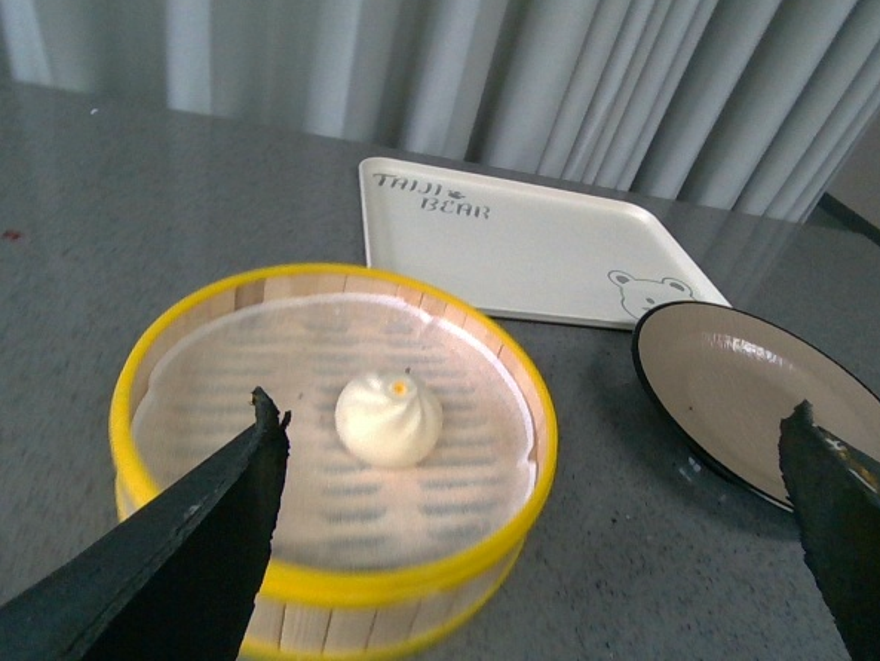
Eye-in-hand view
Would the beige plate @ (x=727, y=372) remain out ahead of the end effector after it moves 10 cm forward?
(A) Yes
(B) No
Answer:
A
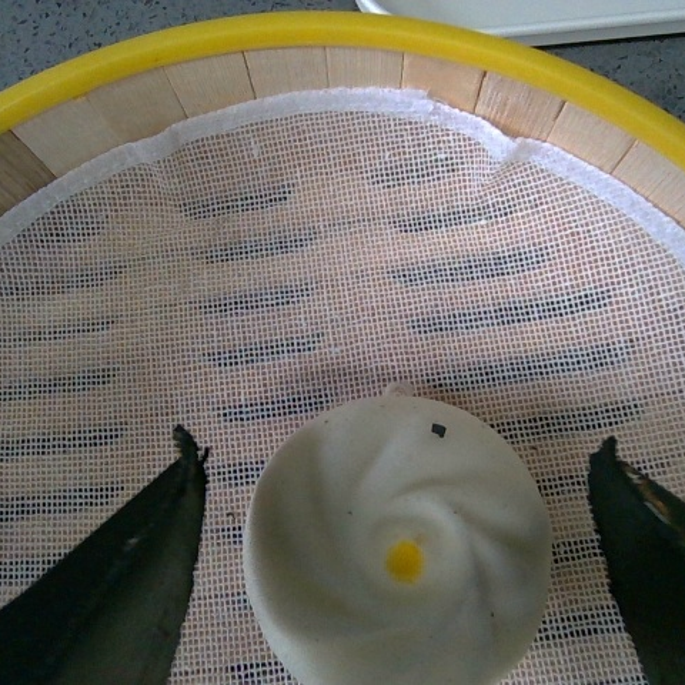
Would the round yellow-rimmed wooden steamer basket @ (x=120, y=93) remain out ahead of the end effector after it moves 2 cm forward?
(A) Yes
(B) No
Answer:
A
